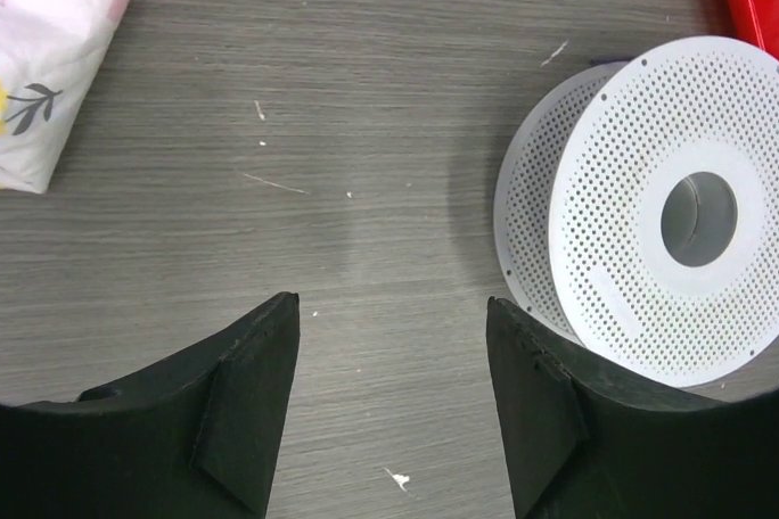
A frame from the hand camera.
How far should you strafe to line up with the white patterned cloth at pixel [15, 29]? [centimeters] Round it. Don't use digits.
Fifteen centimetres left
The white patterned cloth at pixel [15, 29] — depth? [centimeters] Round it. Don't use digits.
Twenty centimetres
